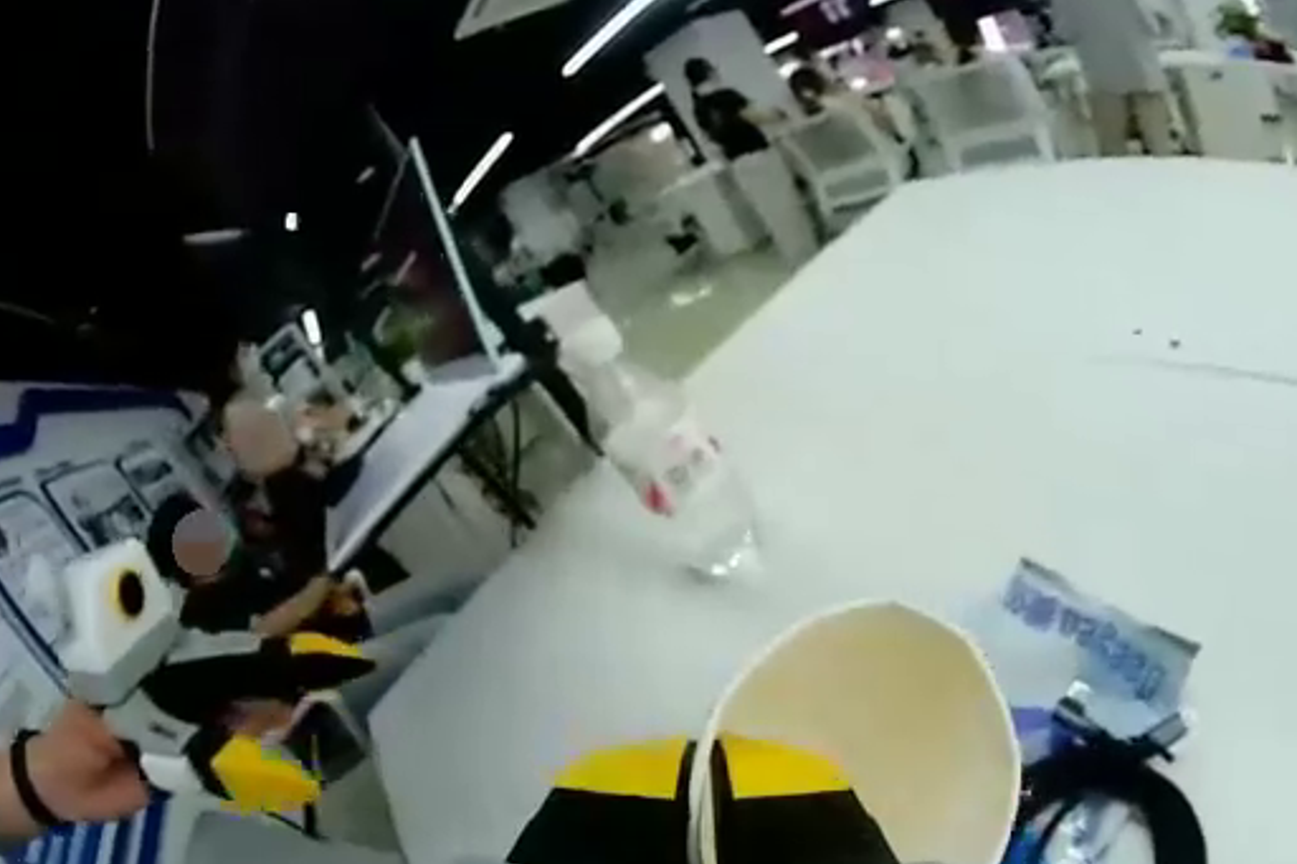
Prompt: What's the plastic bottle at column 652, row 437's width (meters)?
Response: 0.049m

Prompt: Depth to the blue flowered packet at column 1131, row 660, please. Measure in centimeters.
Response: 15.3cm

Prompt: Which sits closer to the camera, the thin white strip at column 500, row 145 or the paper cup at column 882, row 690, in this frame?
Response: the paper cup

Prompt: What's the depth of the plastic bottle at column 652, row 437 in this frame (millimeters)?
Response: 286mm

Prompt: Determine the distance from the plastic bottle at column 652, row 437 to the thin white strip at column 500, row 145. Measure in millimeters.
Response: 4904mm

